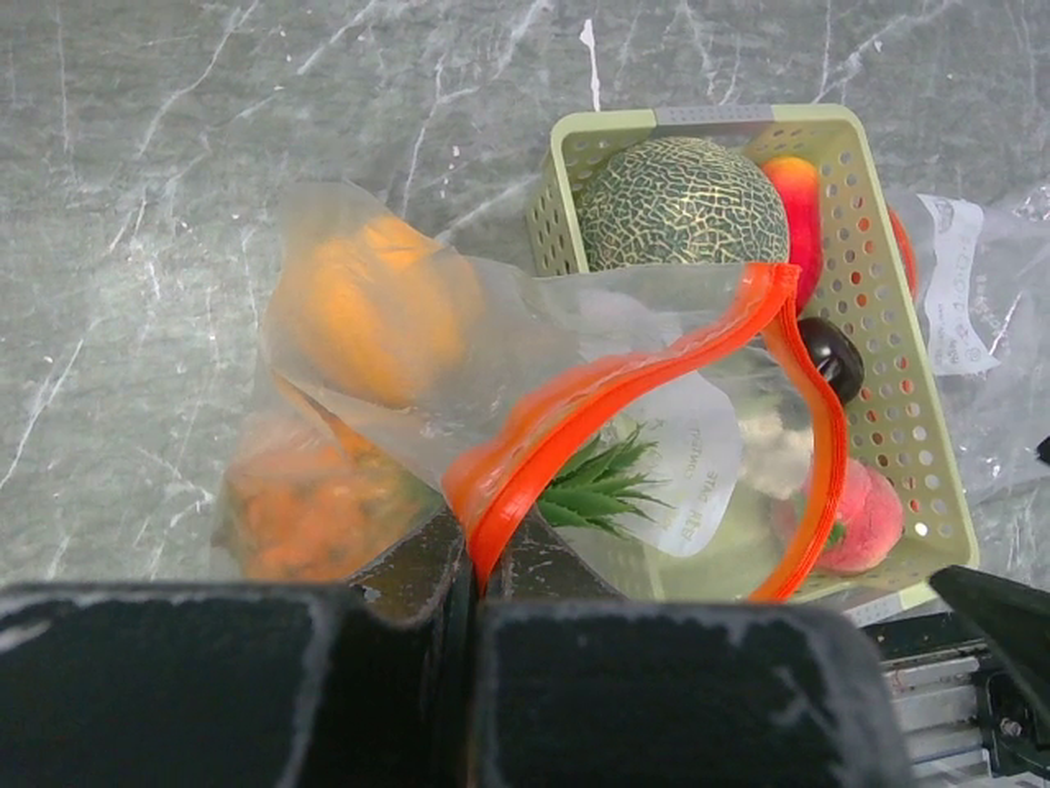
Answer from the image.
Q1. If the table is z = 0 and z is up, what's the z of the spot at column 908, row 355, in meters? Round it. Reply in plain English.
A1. Relative to the table, the height of the spot at column 908, row 355 is 0.08 meters.

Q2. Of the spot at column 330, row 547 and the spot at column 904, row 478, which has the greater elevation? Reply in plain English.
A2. Of the spot at column 330, row 547 and the spot at column 904, row 478, the spot at column 330, row 547 is higher.

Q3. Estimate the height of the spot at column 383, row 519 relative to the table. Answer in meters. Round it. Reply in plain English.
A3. Relative to the table, the height of the spot at column 383, row 519 is 0.11 meters.

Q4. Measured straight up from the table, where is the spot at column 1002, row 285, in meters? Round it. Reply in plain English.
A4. Measured up from the table, the spot at column 1002, row 285 is at 0.04 meters.

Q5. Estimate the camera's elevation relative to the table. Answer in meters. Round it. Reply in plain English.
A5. The lens's height over the table is 0.37 meters.

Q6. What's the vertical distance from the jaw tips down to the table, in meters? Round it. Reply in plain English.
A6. The fingertips are 0.23 meters off the table.

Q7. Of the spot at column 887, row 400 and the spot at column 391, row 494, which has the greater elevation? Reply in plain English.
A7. Of the spot at column 887, row 400 and the spot at column 391, row 494, the spot at column 391, row 494 is higher.

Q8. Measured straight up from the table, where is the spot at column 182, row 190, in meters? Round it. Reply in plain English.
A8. Relative to the table, the height of the spot at column 182, row 190 is 0.00 meters.

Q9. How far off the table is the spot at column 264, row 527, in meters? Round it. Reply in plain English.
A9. The spot at column 264, row 527 is 0.09 meters above the table.

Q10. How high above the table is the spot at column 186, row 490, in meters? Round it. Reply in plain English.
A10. Measured up from the table, the spot at column 186, row 490 is at 0.00 meters.

